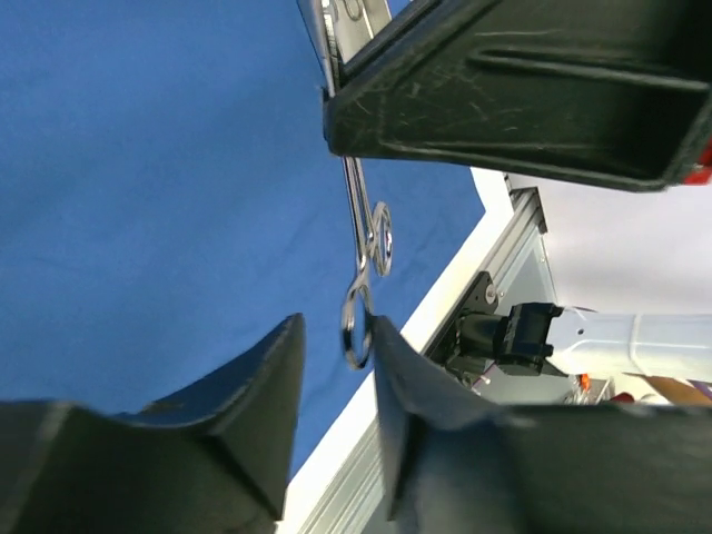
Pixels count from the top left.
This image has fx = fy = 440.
Question: Need depth of pixel (83, 364) from the camera.
Options: 0.20 m | 0.39 m | 0.28 m | 0.55 m
Answer: 0.28 m

Question: What's the extra depth of pixel (494, 375) beyond pixel (256, 96)?
Options: 0.54 m | 0.89 m | 0.33 m
Answer: 0.33 m

Question: How much distance separates the camera from pixel (498, 73)?
Options: 0.04 m | 0.10 m | 0.03 m | 0.06 m
Answer: 0.10 m

Question: What's the camera's distance to pixel (221, 226)?
Options: 1.46 m | 0.34 m | 0.71 m | 0.17 m
Answer: 0.34 m

Question: Give me the depth of pixel (260, 463).
Options: 0.19 m | 0.05 m | 0.12 m | 0.08 m
Answer: 0.08 m

Question: Estimate the distance from the camera to pixel (705, 307).
Options: 0.70 m | 0.43 m
Answer: 0.70 m

